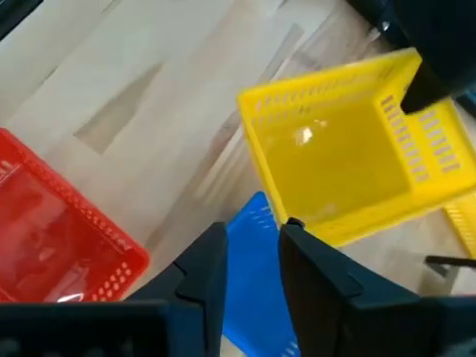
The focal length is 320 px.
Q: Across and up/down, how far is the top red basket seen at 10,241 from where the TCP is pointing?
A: 190mm left, 87mm down
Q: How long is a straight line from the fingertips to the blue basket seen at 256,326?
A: 249mm
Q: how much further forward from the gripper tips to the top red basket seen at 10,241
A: 136mm
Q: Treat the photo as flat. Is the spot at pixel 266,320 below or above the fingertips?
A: below
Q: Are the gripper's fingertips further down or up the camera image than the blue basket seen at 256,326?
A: up
